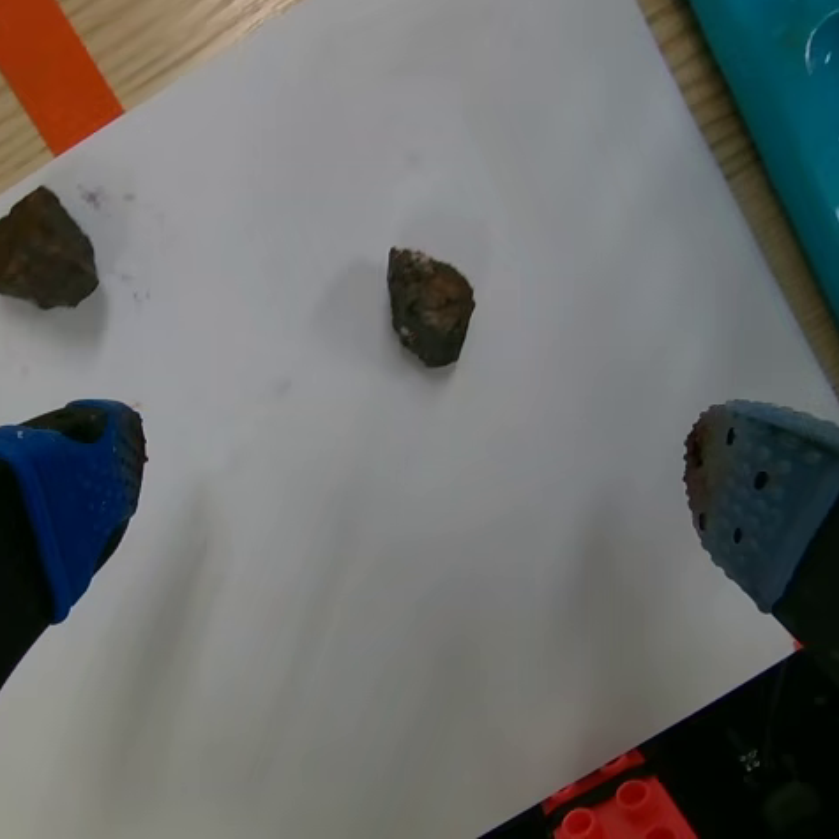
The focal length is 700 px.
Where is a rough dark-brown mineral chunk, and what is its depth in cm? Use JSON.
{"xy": [36, 260], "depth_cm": 14.7}
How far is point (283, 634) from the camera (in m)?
0.183
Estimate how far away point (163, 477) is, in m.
0.175
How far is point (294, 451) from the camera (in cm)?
17.6
